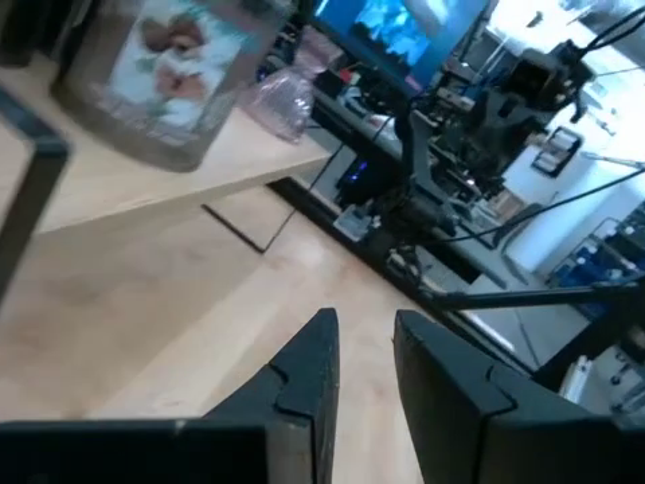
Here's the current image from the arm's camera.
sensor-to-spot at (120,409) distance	258 millimetres
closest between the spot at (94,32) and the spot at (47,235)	the spot at (47,235)
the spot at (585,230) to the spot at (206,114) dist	4344 millimetres
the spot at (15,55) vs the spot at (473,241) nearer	the spot at (15,55)
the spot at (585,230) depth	3830 millimetres
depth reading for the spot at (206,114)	196 millimetres
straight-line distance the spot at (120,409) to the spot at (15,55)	195 millimetres
